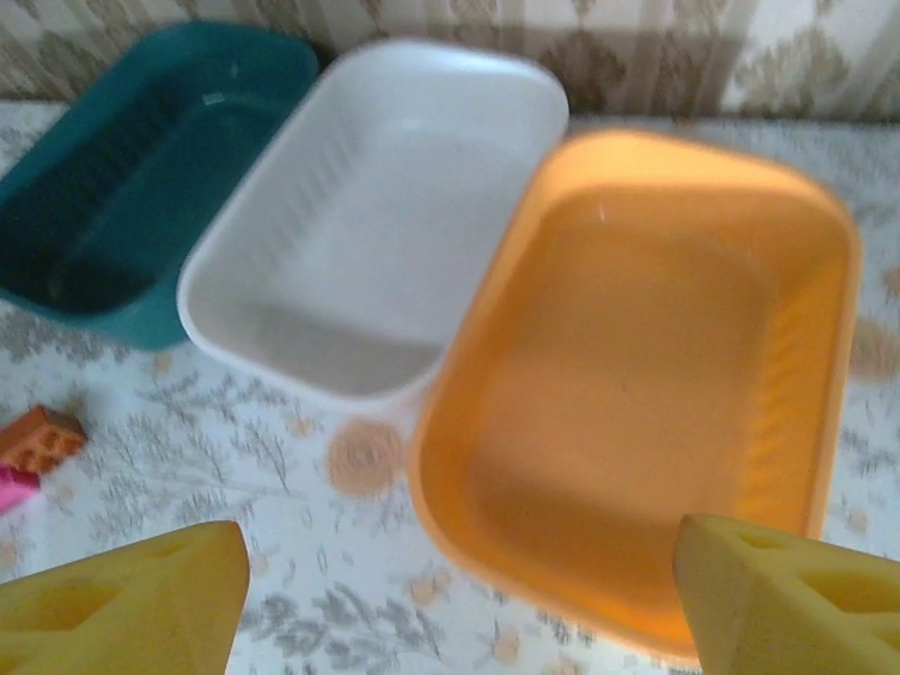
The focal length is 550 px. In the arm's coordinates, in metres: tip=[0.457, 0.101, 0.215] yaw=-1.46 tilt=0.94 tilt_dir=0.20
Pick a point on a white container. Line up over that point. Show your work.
White container: at (332, 277)
Spot straight below the gripper: (502, 595)
Offset right in the image ≈ -0.104 m
Offset up in the image ≈ 0.196 m
Image right, in the arm's axes = (cos(yaw), sin(yaw)) = (cos(-1.46), sin(-1.46)) = (0.111, -0.994)
Image up, in the arm's axes = (-sin(yaw), cos(yaw)) = (0.994, 0.111)
Move = offset right × image right + offset up × image up = -0.104 × (0.111, -0.994) + 0.196 × (0.994, 0.111) = (0.183, 0.125) m
Target = tip + move = (0.457, 0.101) + (0.183, 0.125) = (0.640, 0.226) m
Distance to move = √(0.183² + 0.125²) = 0.222 m
Lined up before the move (within 0.02 m)? 0.222 ≥ 0.02, so no
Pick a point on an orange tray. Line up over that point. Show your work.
Orange tray: at (641, 376)
Spot straight below the gripper: (502, 595)
Offset right in the image ≈ 0.081 m
Offset up in the image ≈ 0.113 m
Image right, in the arm's axes = (cos(yaw), sin(yaw)) = (cos(-1.46), sin(-1.46)) = (0.111, -0.994)
Image up, in the arm's axes = (-sin(yaw), cos(yaw)) = (0.994, 0.111)
Move = offset right × image right + offset up × image up = 0.081 × (0.111, -0.994) + 0.113 × (0.994, 0.111) = (0.121, -0.068) m
Target = tip + move = (0.457, 0.101) + (0.121, -0.068) = (0.578, 0.033) m
Distance to move = √(0.121² + (-0.068)²) = 0.139 m
Lined up before the move (within 0.02 m)? 0.139 ≥ 0.02, so no
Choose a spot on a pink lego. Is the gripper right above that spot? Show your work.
Pink lego: at (20, 485)
Spot straight below the gripper: (502, 595)
Offset right in the image ≈ -0.276 m
Offset up in the image ≈ 0.065 m
Image right, in the arm's axes = (cos(yaw), sin(yaw)) = (cos(-1.46), sin(-1.46)) = (0.111, -0.994)
Image up, in the arm's axes = (-sin(yaw), cos(yaw)) = (0.994, 0.111)
Move = offset right × image right + offset up × image up = -0.276 × (0.111, -0.994) + 0.065 × (0.994, 0.111) = (0.034, 0.282) m
Target = tip + move = (0.457, 0.101) + (0.034, 0.282) = (0.491, 0.383) m
Distance to move = √(0.034² + 0.282²) = 0.284 m
Lined up (within 0.02 m)? 0.284 ≥ 0.02, so no
